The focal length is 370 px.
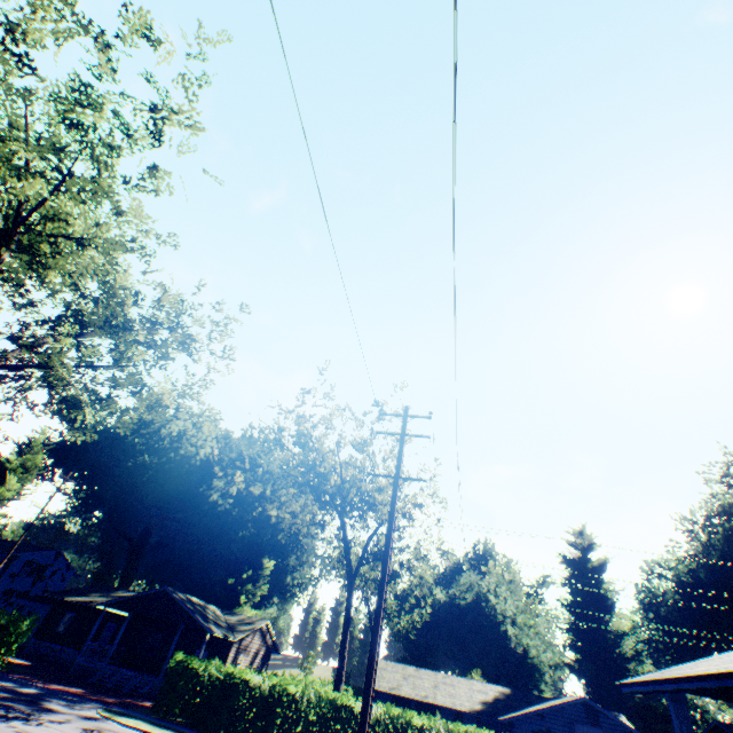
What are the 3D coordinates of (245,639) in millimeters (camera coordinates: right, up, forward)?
(-11354, -25667, 34438)

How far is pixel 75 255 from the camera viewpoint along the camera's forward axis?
12.0 metres

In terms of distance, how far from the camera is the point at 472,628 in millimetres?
54781

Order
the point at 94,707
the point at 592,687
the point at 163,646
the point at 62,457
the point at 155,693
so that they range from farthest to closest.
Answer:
the point at 62,457, the point at 592,687, the point at 163,646, the point at 155,693, the point at 94,707

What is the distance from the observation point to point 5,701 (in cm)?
1670

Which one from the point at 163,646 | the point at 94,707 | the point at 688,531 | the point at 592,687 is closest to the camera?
the point at 94,707

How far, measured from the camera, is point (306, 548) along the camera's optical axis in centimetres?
6506

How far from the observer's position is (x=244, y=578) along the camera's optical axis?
2117 inches

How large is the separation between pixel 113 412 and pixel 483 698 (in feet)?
121

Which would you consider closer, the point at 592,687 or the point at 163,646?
the point at 163,646

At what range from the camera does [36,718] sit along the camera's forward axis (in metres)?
15.3

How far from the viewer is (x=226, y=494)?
179ft

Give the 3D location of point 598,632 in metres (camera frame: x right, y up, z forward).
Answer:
(26.02, -29.88, 41.12)

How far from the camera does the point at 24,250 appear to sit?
54.3 ft

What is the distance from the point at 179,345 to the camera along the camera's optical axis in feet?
70.0

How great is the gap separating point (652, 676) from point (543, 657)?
56.1m

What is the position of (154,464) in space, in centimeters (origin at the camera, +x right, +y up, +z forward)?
(-3100, -1429, 5347)

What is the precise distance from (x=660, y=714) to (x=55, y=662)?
188ft

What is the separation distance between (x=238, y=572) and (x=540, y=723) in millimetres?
44700

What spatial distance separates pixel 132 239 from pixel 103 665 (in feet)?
109

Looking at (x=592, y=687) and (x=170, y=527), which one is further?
(x=170, y=527)

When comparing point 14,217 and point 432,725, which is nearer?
point 14,217

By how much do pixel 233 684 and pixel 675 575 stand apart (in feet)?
147
